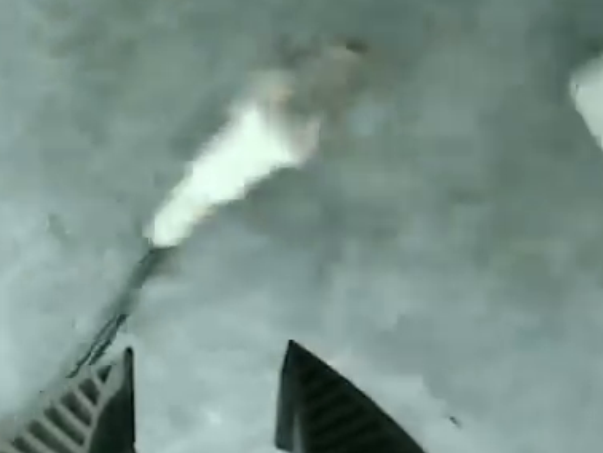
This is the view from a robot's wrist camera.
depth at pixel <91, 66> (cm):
14
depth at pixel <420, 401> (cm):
15
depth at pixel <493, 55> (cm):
13
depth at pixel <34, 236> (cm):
16
